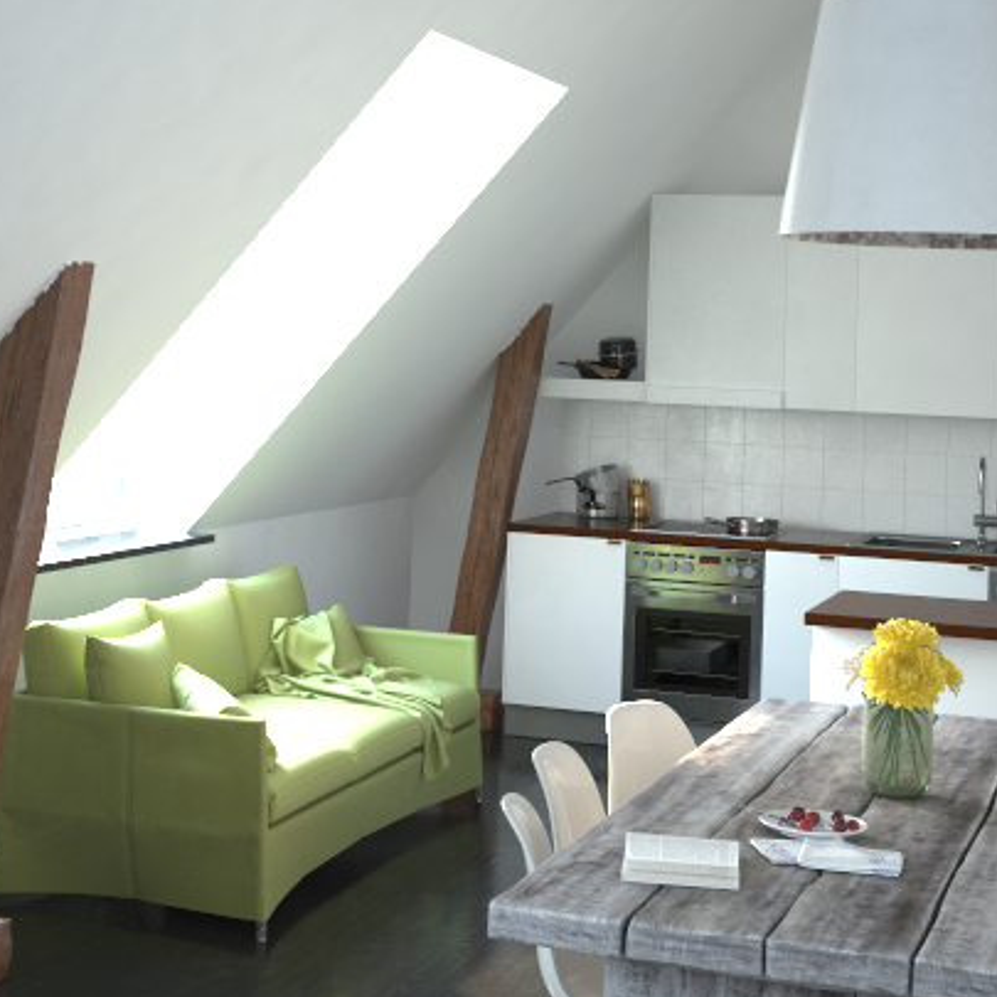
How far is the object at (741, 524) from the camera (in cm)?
943.6
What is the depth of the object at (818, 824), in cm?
420.2
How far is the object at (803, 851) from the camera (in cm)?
402.7
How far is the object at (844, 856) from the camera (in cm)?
398.2
